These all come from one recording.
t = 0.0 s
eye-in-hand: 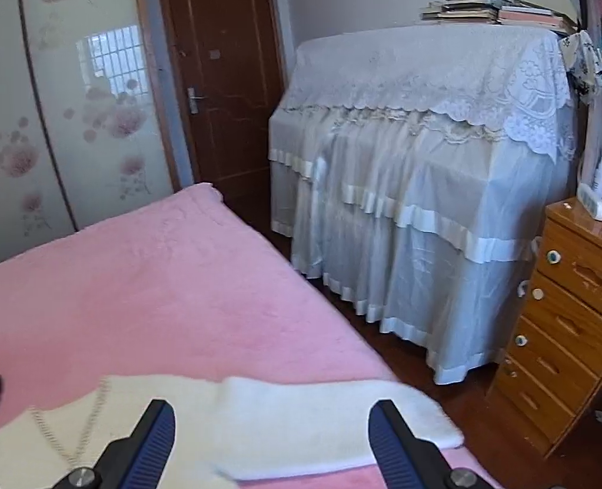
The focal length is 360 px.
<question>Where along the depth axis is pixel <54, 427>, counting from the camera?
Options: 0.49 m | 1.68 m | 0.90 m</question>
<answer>0.49 m</answer>
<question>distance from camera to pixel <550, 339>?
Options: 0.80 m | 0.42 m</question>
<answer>0.80 m</answer>
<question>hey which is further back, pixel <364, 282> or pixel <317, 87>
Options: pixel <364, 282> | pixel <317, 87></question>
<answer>pixel <317, 87></answer>
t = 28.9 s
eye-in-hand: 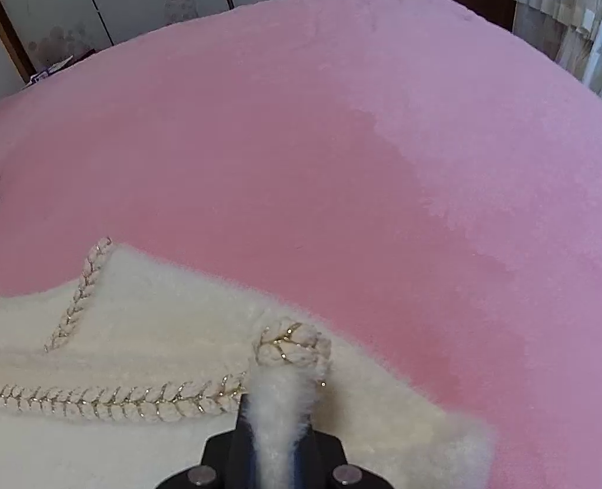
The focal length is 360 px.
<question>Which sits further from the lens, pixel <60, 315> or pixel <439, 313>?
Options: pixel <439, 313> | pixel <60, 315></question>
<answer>pixel <60, 315></answer>
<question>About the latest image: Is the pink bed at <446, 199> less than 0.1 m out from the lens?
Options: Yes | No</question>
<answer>No</answer>
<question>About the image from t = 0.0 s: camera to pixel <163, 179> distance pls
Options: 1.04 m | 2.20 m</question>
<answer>2.20 m</answer>
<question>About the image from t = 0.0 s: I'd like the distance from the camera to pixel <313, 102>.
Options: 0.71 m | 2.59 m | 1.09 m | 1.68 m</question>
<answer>1.68 m</answer>
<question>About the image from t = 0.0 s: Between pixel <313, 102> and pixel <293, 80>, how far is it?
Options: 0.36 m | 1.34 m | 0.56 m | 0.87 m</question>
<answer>0.36 m</answer>
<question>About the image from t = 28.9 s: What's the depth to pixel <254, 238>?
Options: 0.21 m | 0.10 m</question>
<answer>0.21 m</answer>
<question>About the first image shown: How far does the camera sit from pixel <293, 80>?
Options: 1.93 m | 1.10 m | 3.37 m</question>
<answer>1.93 m</answer>
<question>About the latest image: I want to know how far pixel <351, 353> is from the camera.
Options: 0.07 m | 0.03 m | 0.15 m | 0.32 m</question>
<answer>0.15 m</answer>
